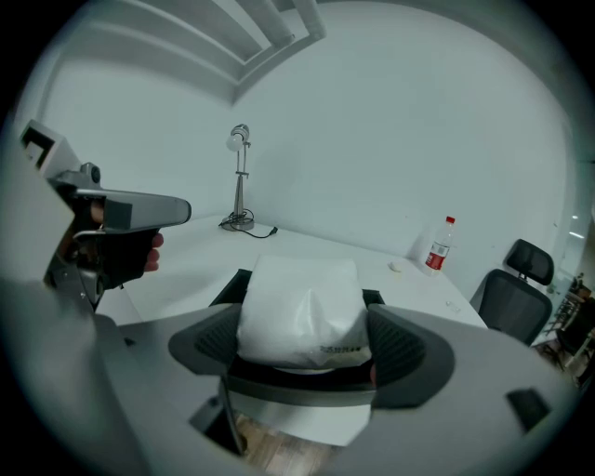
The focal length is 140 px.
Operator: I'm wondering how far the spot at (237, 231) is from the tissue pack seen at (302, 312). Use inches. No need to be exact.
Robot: Around 23 in
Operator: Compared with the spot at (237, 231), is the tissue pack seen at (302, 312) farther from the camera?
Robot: No
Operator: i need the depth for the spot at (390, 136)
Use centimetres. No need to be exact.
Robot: Around 44 cm
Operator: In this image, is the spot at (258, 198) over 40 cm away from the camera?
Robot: Yes
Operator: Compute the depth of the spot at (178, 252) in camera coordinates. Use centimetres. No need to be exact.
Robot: Around 35 cm
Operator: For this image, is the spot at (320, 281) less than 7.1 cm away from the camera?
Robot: No
